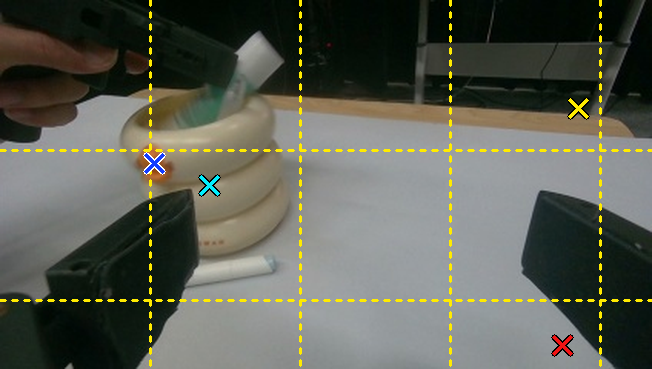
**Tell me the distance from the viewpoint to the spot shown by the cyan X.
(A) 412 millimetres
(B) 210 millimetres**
(B)

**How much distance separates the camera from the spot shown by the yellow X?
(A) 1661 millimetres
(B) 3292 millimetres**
(A)

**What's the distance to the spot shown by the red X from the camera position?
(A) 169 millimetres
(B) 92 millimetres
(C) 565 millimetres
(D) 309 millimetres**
(A)

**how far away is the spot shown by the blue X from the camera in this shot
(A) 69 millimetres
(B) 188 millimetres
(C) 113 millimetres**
(B)

